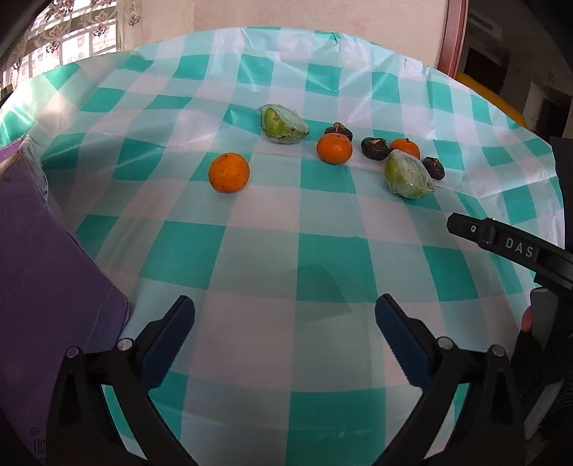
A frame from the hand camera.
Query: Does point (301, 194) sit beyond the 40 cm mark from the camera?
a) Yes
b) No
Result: b
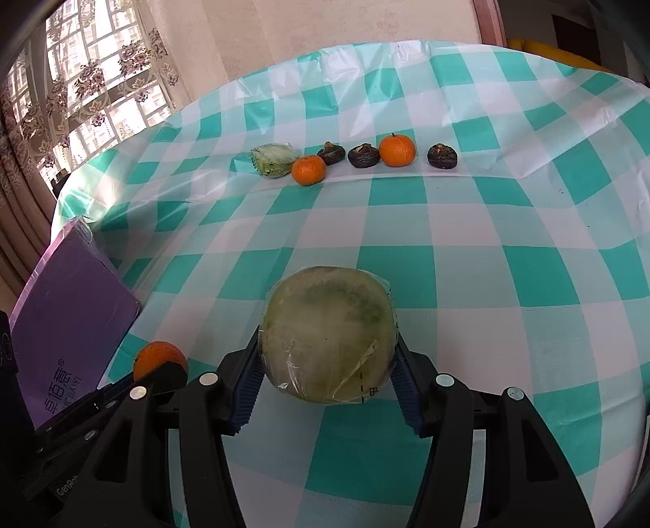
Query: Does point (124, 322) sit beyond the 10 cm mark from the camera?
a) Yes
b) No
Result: a
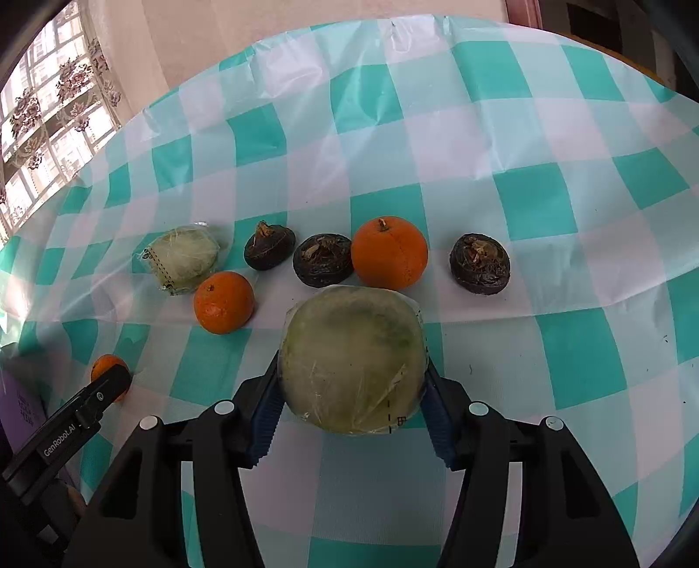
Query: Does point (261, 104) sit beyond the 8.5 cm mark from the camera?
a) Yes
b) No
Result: a
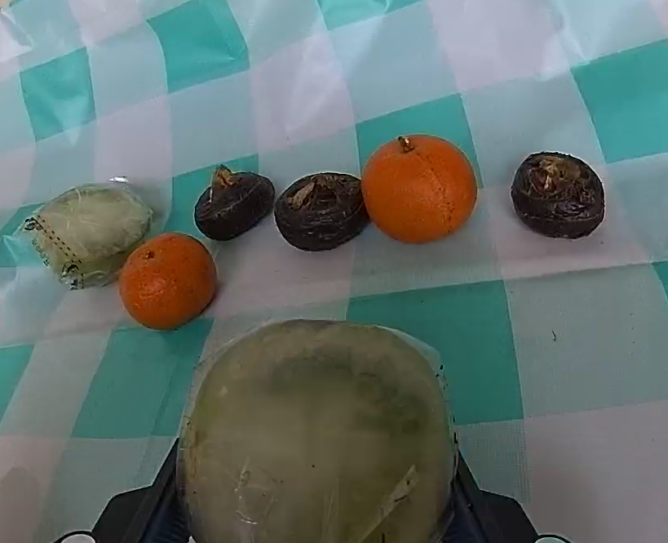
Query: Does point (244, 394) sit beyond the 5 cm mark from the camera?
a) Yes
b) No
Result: a
